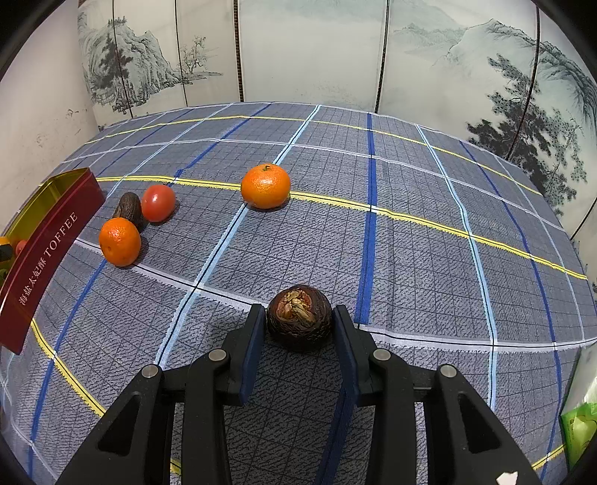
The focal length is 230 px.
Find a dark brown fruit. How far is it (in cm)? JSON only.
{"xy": [299, 317], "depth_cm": 10.5}
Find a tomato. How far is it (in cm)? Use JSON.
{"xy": [158, 202], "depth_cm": 16.4}
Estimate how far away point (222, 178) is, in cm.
21.9
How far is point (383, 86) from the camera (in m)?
0.564
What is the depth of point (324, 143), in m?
0.275
